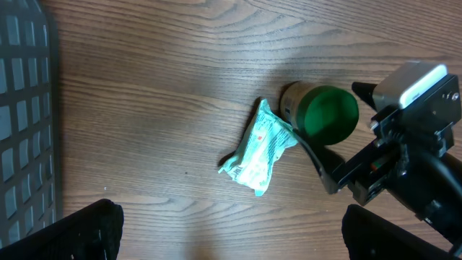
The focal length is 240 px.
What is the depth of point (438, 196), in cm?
18.1
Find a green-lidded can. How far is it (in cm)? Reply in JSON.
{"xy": [328, 115], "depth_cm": 25.8}
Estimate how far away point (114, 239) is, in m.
0.095
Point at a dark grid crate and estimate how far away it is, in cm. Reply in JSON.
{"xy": [25, 109], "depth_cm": 21.0}
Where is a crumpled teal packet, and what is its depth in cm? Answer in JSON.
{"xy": [259, 148], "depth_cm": 31.9}
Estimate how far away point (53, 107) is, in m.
0.272
